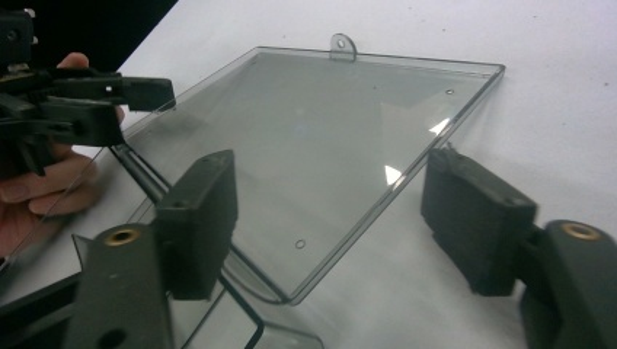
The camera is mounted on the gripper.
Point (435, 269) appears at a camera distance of 10.6 cm.
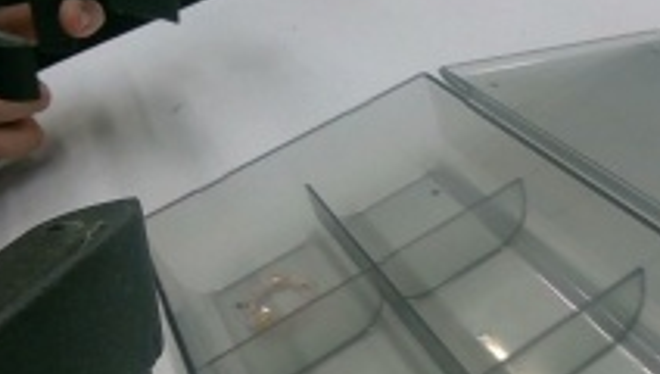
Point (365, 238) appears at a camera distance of 26.7 cm.
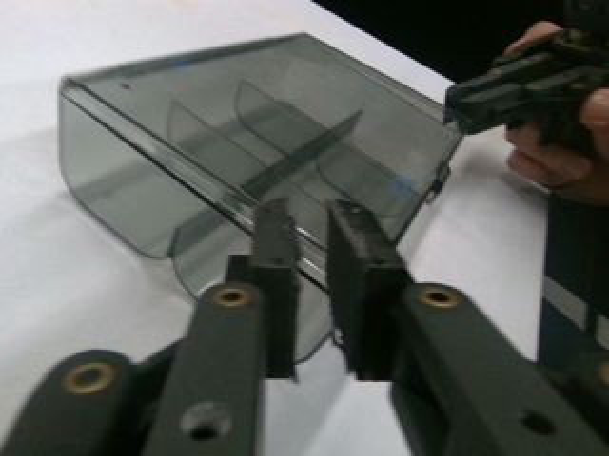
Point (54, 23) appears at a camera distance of 25.3 cm.
